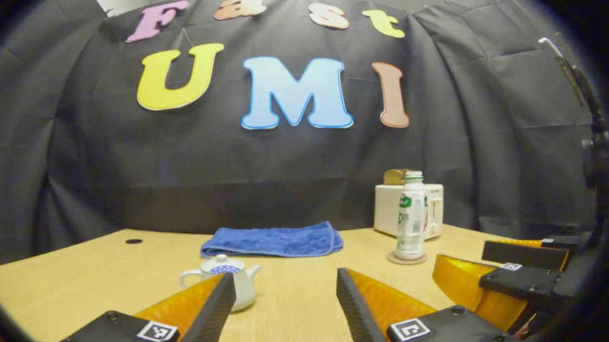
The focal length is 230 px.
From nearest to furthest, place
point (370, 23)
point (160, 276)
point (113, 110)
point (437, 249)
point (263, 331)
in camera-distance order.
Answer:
1. point (263, 331)
2. point (160, 276)
3. point (437, 249)
4. point (113, 110)
5. point (370, 23)

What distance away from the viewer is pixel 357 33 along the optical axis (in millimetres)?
860

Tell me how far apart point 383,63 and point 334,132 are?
483 mm

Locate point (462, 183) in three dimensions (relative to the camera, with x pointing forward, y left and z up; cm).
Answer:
(76.6, -68.1, -4.8)

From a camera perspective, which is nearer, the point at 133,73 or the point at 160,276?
the point at 160,276

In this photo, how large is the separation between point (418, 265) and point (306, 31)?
1.053m

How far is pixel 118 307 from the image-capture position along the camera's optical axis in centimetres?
18.0

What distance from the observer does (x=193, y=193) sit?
0.667 metres

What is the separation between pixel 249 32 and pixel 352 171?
2.590 feet

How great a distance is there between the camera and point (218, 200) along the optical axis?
682 millimetres

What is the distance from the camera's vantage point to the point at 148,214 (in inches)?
25.09

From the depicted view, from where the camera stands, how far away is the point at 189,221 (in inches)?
26.15

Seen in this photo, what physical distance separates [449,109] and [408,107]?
0.215 meters

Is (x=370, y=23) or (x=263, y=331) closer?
(x=263, y=331)

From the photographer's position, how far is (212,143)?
2.265ft

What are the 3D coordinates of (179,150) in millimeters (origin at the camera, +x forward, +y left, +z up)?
(665, 425, 83)

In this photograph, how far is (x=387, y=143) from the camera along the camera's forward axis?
0.813 metres

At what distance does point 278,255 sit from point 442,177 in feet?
2.446

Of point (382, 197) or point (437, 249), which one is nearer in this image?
point (437, 249)

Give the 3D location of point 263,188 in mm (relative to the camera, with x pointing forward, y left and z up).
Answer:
(712, 136, -67)

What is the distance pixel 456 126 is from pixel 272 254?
944mm

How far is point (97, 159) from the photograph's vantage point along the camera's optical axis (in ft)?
1.911

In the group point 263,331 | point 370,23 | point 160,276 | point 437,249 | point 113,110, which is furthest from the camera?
point 370,23
